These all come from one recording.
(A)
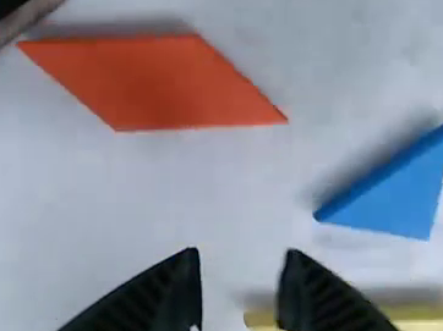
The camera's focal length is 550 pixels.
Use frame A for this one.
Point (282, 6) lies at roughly 154 mm from the camera.
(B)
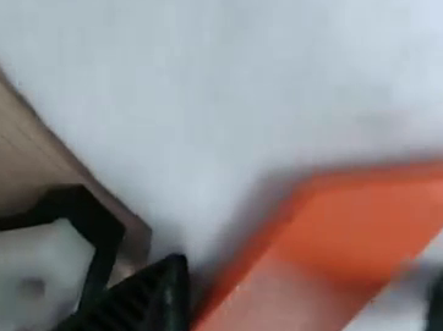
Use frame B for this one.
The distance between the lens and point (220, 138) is 104 mm.
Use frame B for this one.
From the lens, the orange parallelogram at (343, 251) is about 108 mm away.
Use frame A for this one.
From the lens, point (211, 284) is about 171 mm away.
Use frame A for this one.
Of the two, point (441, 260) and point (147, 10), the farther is point (441, 260).
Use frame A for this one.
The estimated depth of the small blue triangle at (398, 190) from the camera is 163 mm.
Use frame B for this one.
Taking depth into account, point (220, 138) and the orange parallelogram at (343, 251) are 33 mm apart.
